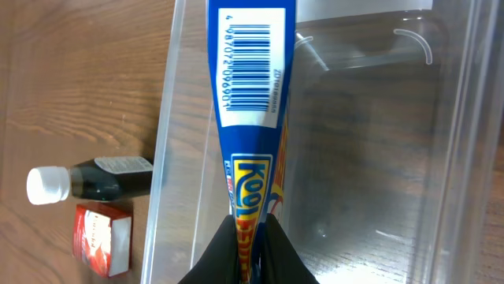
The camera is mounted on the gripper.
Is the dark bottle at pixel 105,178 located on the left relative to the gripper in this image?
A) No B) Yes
B
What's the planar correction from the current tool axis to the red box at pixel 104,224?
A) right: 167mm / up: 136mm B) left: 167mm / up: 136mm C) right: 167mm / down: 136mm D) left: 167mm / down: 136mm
D
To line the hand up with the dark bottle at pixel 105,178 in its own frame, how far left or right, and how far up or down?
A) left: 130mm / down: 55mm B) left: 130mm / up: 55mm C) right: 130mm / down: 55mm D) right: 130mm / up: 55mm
A
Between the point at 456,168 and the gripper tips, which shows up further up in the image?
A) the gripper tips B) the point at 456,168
B
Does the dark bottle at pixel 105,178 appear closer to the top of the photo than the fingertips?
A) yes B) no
A
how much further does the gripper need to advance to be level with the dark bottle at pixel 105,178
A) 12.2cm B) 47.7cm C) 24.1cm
A
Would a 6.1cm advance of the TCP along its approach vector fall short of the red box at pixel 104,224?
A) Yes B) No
A
